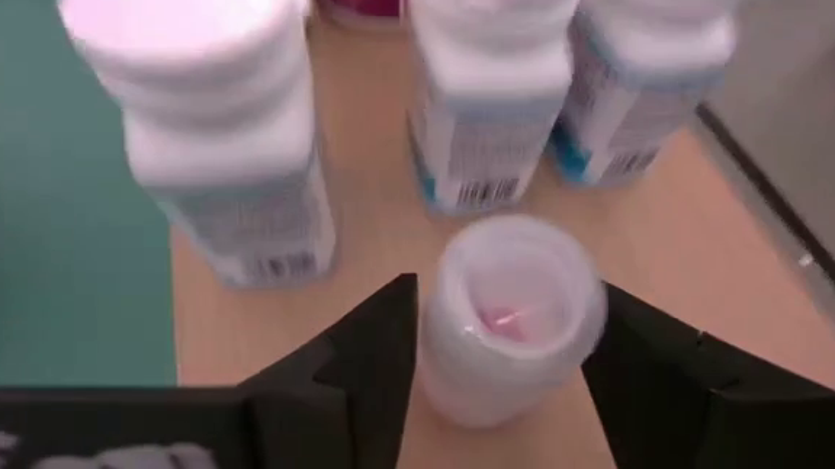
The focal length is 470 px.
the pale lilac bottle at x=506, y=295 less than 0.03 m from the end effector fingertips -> yes
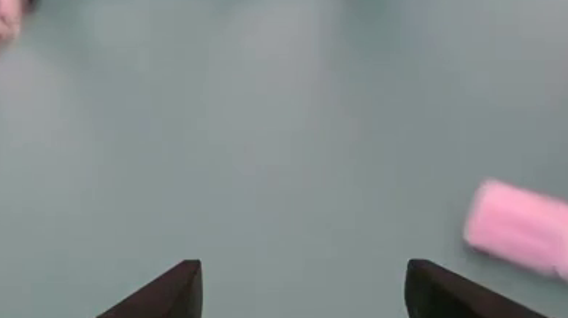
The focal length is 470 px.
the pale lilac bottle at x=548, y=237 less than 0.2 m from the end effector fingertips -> yes
